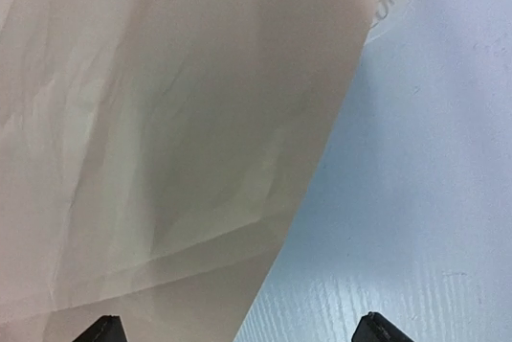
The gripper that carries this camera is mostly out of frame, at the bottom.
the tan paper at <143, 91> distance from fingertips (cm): 13
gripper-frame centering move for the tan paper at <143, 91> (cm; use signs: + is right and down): -5, -5
